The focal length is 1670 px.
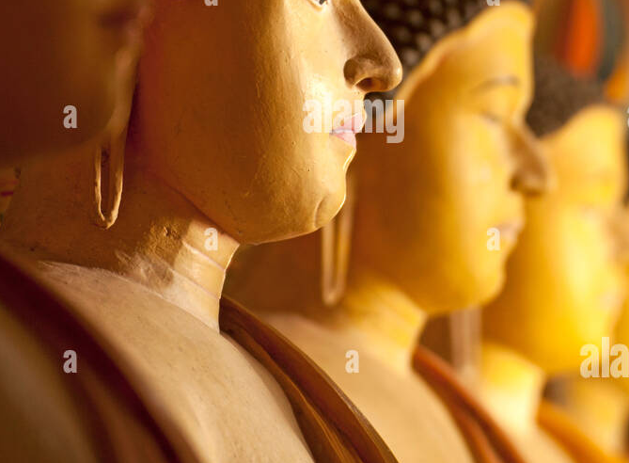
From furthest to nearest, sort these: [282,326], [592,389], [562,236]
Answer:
[592,389] > [562,236] > [282,326]

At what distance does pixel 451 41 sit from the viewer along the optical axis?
2.10 meters

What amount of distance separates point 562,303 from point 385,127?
58 cm

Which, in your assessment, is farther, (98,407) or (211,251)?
(211,251)

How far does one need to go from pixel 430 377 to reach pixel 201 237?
2.38 feet

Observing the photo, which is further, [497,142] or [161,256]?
[497,142]

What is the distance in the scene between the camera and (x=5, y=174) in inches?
65.2

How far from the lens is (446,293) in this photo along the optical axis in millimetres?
2090

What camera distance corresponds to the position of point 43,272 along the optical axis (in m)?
1.44

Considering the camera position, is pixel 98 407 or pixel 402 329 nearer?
pixel 98 407

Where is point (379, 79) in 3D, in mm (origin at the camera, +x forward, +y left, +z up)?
(1595, -62, 146)

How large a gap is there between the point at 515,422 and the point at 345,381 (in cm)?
72

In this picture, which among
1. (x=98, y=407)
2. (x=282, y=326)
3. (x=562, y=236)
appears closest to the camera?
(x=98, y=407)

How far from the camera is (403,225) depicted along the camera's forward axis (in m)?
2.07

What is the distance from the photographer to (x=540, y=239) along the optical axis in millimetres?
2495

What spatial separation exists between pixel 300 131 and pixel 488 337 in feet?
3.56

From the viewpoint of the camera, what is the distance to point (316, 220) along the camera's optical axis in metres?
1.57

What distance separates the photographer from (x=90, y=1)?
45.6 inches

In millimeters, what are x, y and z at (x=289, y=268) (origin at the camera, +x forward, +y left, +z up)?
(2021, 31, -45)

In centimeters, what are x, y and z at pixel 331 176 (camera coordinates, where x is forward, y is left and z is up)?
(156, -2, 5)

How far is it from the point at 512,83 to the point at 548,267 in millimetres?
441

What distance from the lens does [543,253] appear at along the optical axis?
2496 mm

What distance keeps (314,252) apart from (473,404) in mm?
328
